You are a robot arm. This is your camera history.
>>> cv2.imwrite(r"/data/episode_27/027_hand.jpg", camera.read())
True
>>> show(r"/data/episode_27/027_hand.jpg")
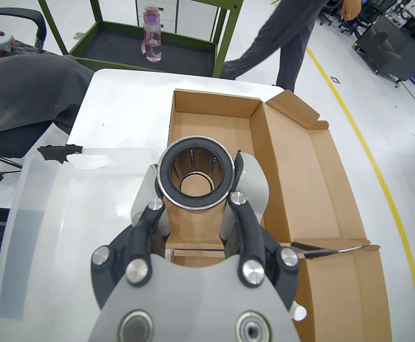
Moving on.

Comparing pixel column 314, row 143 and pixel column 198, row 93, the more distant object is pixel column 314, row 143.
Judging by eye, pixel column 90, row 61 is 0.611 m from the camera.
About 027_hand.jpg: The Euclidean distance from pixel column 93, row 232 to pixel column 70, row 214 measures 0.057 m.
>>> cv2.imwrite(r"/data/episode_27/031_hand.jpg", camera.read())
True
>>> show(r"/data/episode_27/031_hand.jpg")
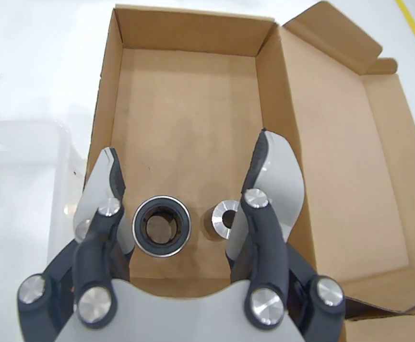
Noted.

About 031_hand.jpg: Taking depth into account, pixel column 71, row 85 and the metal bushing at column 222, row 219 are 0.268 m apart.
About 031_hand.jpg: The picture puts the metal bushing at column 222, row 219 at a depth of 0.239 m.
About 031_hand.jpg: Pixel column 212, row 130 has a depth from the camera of 0.306 m.
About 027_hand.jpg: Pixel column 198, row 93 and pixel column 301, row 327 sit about 0.476 m from each other.
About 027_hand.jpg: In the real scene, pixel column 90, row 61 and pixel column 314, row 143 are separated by 0.894 m, point to point.
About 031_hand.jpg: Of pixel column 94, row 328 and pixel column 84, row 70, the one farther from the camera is pixel column 84, row 70.
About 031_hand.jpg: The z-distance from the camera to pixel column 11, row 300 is 0.228 m.
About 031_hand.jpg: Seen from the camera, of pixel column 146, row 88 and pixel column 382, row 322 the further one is pixel column 146, row 88.
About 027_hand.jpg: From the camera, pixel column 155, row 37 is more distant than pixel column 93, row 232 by 0.399 m.
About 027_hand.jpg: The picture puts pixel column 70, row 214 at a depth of 0.279 m.
